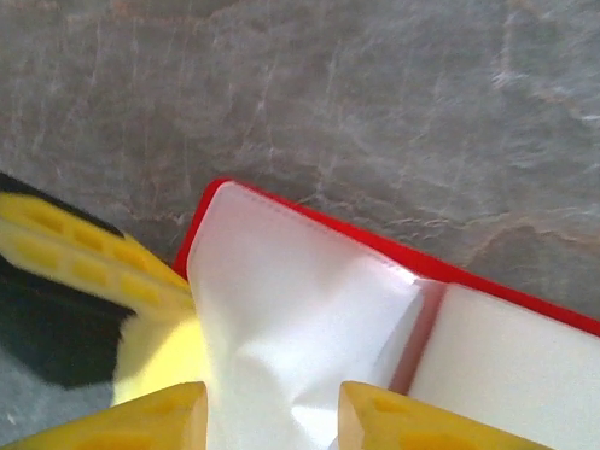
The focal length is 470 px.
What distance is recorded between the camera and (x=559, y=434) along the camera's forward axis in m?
0.11

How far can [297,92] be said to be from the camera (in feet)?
0.51

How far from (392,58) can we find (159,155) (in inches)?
3.39

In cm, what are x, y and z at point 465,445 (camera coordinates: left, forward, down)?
(-2.4, 7.1, 3.3)

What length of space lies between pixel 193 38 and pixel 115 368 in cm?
12.8

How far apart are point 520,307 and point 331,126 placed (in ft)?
0.24

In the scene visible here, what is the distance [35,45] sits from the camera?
20.3cm

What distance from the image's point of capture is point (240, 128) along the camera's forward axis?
160 millimetres

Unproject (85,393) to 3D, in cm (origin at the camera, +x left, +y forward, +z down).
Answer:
(4.3, 9.2, 3.4)

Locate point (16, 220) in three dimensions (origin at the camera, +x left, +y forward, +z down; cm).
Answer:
(6.3, 10.1, -0.1)

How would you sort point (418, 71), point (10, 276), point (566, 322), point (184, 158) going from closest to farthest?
point (10, 276)
point (566, 322)
point (418, 71)
point (184, 158)

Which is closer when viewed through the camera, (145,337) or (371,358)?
(145,337)

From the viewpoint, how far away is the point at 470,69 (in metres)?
0.14

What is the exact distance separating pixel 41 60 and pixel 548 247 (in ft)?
0.68

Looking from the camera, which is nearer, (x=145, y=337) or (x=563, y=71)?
(x=145, y=337)

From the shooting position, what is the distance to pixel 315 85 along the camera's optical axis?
0.15 metres

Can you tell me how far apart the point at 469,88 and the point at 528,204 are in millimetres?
37

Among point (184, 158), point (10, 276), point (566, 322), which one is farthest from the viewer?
point (184, 158)

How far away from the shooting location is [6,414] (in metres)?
0.09

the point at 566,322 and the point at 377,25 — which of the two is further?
the point at 377,25

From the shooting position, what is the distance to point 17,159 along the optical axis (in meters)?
0.19

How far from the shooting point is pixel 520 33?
137mm
